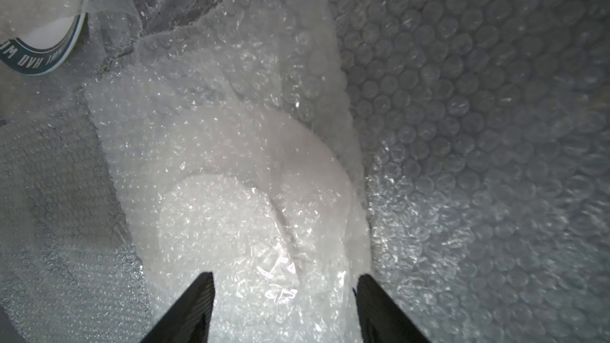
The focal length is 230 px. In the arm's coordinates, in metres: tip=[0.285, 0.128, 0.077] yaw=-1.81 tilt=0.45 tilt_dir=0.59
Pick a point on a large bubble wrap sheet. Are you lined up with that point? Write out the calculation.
Large bubble wrap sheet: at (220, 112)
Where the gripper would land: (323, 218)
Error right in the image: about -0.063 m
Error up in the image: about 0.067 m
Image right, in the arm's axes = (cos(yaw), sin(yaw)) = (cos(-1.81), sin(-1.81)) = (-0.237, -0.972)
Image up, in the arm's axes = (-sin(yaw), cos(yaw)) = (0.972, -0.237)
Move = error right * image right + error up * image up = -0.063 * (-0.237, -0.972) + 0.067 * (0.972, -0.237) = (0.080, 0.045) m
Target = tip + move = (0.285, 0.128) + (0.080, 0.045) = (0.365, 0.173) m
Distance to move = sqrt(0.080^2 + 0.045^2) = 0.092 m
Lined up (within 0.02 m)? 0.092 >= 0.02, so no
